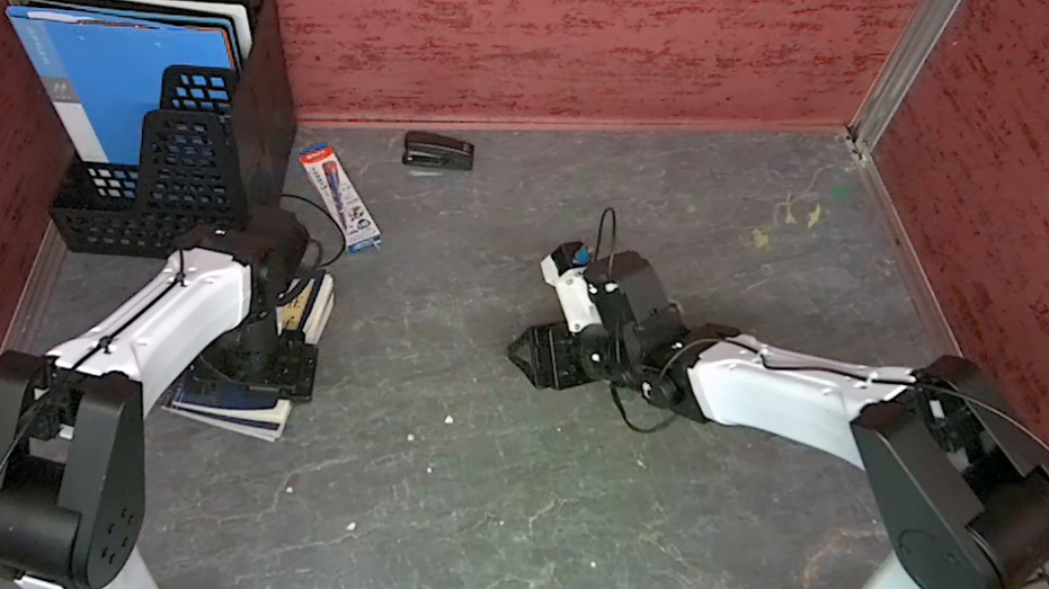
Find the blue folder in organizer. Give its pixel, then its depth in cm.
(104, 76), 94.0 cm
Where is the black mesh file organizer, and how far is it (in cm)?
(222, 139), 87.5 cm
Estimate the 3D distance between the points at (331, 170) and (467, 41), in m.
0.264
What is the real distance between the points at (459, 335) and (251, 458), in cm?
28.2
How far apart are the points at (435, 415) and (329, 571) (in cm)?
20.2
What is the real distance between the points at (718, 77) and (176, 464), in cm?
89.1
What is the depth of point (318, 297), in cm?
94.9
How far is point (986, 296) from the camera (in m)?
1.014
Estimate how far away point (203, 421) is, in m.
0.903
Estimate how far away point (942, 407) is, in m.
0.531
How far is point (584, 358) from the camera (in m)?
0.822
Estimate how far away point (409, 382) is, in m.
0.971
